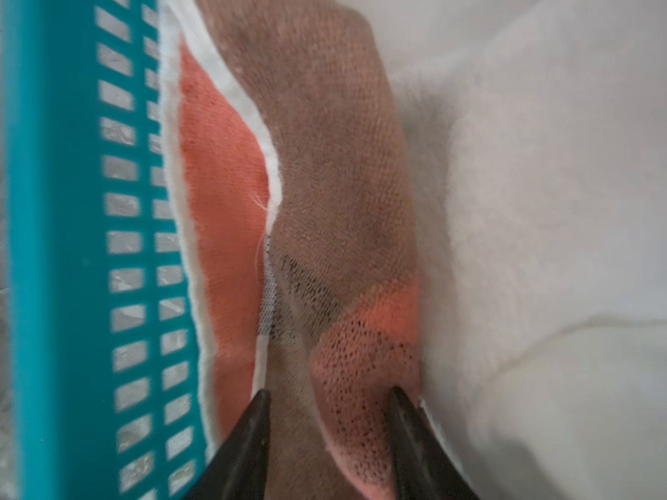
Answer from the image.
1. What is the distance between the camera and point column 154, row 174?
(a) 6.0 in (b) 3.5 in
b
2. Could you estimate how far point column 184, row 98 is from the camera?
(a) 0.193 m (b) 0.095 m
b
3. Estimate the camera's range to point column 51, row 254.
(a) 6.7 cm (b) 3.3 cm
a
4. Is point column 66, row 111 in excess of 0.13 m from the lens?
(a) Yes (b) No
b
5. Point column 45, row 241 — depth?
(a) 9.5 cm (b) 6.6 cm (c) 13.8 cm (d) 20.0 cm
b
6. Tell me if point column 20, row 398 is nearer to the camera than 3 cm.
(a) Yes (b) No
b
